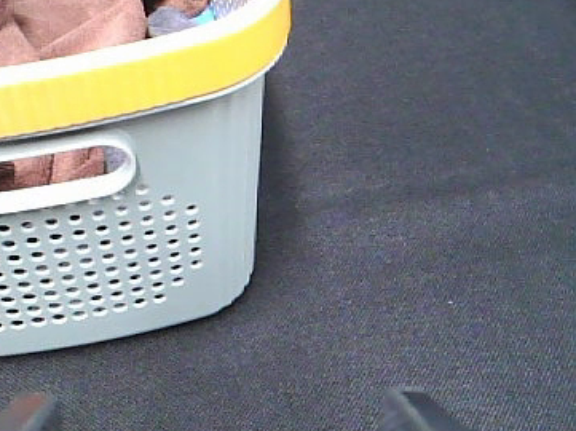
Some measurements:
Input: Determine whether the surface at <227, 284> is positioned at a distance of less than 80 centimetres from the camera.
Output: Yep
